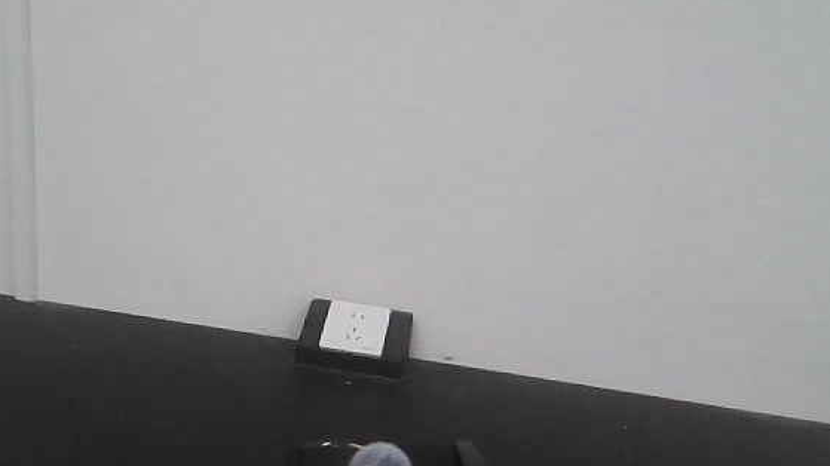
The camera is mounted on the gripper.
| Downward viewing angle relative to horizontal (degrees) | 10 deg |
